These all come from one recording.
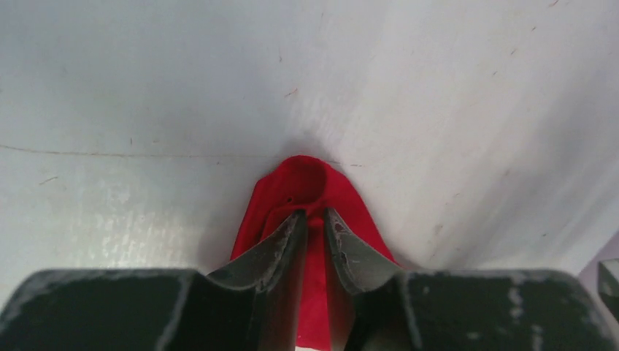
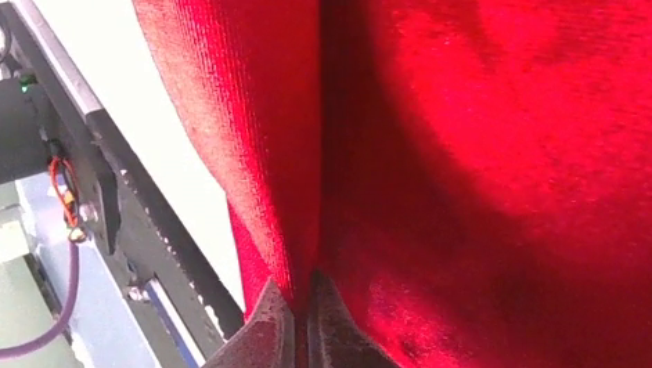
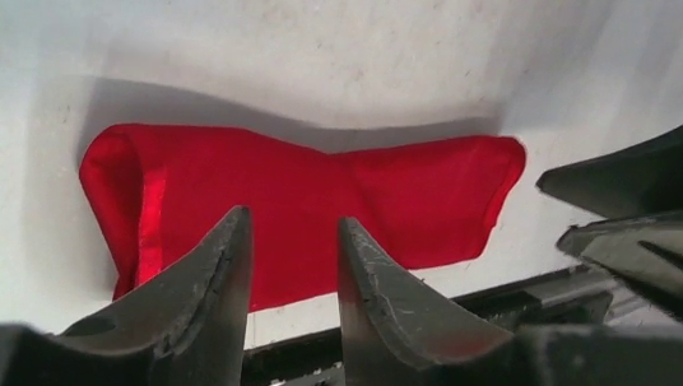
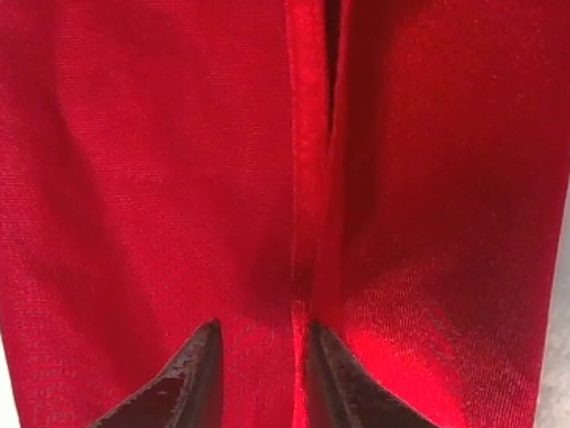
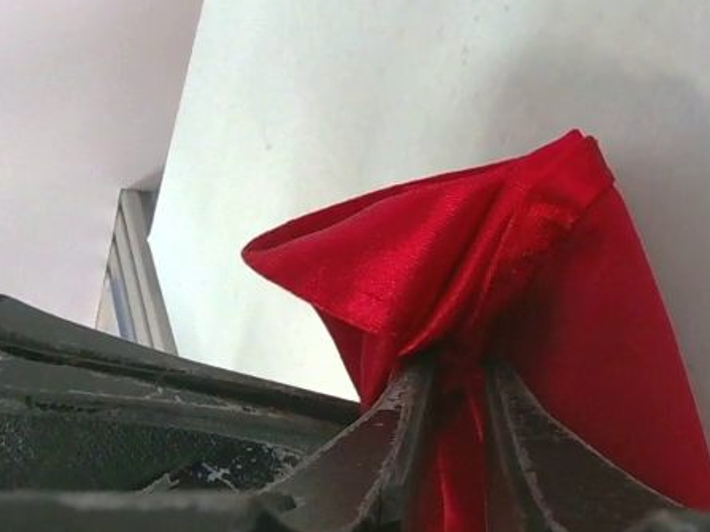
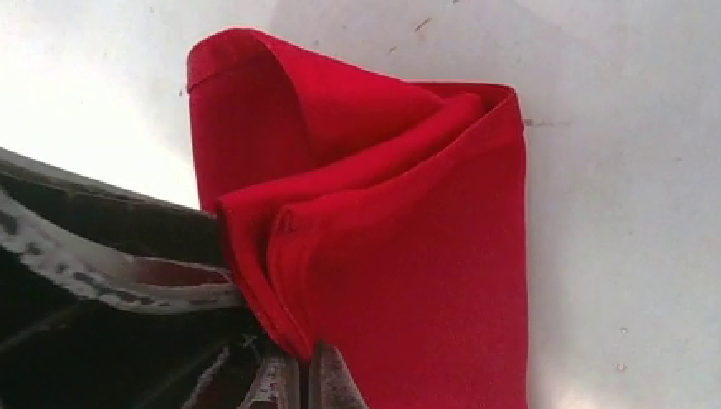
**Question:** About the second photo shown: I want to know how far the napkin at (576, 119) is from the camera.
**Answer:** Somewhere near 8.7 cm.

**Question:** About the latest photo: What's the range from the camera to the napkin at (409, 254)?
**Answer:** I'd say 15.1 cm.

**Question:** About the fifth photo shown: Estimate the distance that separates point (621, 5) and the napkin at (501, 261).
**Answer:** Roughly 5.8 cm in a straight line.

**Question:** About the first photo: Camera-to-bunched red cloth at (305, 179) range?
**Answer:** Depth: 14.0 cm.

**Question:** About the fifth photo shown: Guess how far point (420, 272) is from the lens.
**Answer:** I'd say 12.6 cm.

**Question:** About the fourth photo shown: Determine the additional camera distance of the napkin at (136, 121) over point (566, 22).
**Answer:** Around 3.1 cm deeper.

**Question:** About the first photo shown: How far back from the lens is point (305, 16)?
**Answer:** The depth is 10.7 cm.

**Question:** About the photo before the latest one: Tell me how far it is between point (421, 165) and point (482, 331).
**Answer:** About 7.6 cm.

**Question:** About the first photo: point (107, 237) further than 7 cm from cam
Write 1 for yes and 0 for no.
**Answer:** 1

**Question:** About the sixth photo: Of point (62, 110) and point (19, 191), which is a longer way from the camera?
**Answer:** point (62, 110)

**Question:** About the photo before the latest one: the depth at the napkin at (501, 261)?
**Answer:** 11.8 cm, roughly.

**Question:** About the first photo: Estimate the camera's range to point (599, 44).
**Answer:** Looks like 20.7 cm.

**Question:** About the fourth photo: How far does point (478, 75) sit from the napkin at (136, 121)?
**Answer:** I'd say 7.5 cm.

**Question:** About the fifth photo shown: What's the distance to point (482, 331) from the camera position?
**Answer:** Depth: 12.5 cm.

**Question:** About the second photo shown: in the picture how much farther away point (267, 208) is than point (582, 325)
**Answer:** 2.5 cm behind.

